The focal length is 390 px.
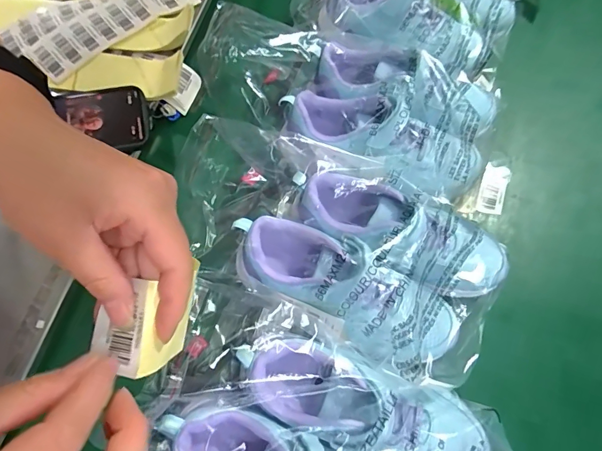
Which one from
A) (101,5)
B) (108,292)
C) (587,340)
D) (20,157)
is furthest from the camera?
(101,5)

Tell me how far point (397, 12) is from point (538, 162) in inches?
10.49

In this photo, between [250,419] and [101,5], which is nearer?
[250,419]

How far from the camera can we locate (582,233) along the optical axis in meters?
0.475

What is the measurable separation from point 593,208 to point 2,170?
59.0cm

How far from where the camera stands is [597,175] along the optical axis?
0.507m

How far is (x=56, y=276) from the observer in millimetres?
399

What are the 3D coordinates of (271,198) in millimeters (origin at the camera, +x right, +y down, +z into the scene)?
(-30, -27, 399)

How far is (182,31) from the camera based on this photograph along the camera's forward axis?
484 mm

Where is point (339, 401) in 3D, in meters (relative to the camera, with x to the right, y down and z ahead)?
(0.032, 0.147, 0.328)

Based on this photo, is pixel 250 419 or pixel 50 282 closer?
pixel 250 419

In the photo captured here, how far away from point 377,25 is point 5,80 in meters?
0.436

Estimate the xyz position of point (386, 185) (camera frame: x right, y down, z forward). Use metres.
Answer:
(0.086, -0.040, 0.396)

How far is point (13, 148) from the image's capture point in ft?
0.594

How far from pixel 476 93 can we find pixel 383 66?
0.394 ft

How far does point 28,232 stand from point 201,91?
355 millimetres

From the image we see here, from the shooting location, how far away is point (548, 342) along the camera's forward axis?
43.3 centimetres

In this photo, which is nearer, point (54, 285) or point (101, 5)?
point (54, 285)

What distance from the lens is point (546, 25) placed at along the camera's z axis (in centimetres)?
62.2

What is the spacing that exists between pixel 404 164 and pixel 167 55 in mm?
320

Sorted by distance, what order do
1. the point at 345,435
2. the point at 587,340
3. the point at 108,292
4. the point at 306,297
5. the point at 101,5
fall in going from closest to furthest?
the point at 108,292
the point at 345,435
the point at 306,297
the point at 587,340
the point at 101,5

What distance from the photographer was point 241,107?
41.9cm

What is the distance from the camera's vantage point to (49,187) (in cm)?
18.3
